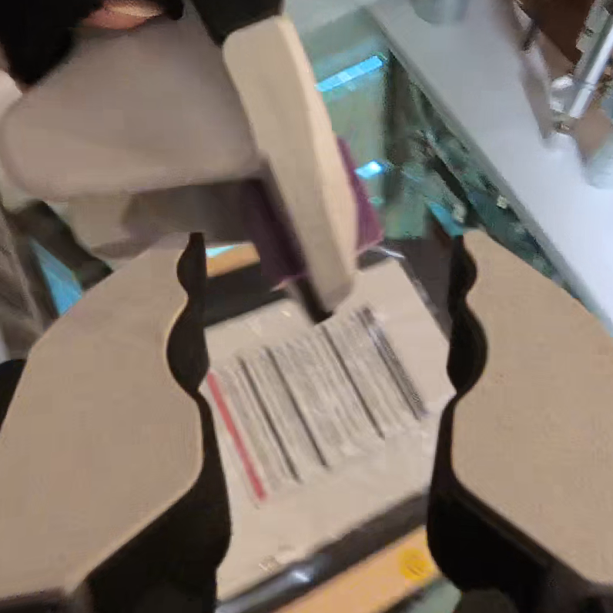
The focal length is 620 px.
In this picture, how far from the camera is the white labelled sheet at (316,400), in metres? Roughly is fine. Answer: 0.55 m.
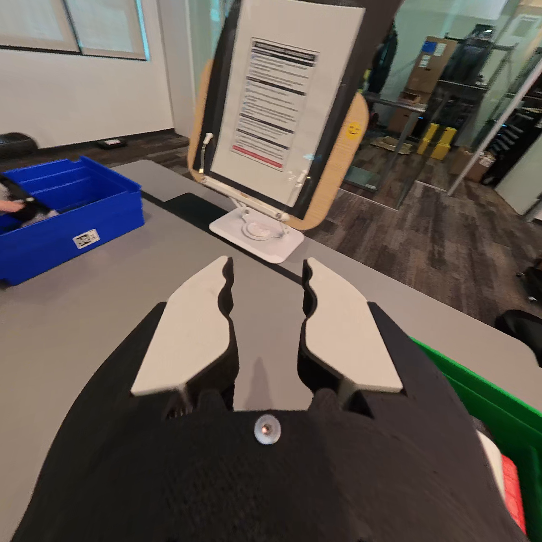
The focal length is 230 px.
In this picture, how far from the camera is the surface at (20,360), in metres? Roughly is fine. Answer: 0.32 m.
